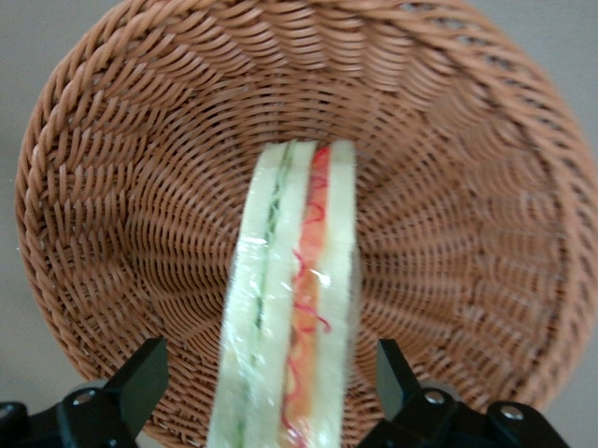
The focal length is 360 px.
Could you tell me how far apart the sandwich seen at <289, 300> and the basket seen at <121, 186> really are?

Close to 5.6 inches.

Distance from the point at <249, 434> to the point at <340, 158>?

Somewhere around 4.5 inches.

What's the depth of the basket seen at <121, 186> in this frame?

I'd estimate 8.6 inches.

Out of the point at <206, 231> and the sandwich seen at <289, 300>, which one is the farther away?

The farther one is the point at <206, 231>.

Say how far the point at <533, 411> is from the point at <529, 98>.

Best guess: 4.3 inches.

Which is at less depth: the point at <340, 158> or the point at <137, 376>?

That would be the point at <137, 376>.

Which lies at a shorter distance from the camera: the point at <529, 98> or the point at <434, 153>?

The point at <529, 98>, it seems.

